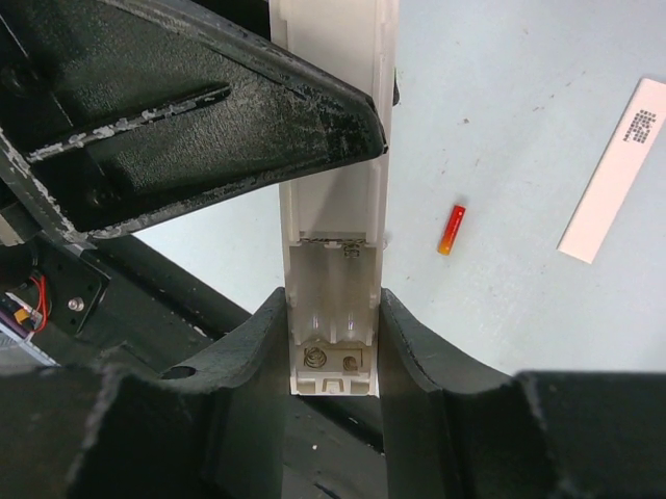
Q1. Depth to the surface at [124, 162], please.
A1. It's 104 mm away.

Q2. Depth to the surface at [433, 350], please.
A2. It's 89 mm away.

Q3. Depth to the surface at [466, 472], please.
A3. It's 55 mm away.

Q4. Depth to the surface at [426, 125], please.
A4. It's 353 mm away.

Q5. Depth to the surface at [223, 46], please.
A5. It's 86 mm away.

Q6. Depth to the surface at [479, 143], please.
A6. It's 345 mm away.

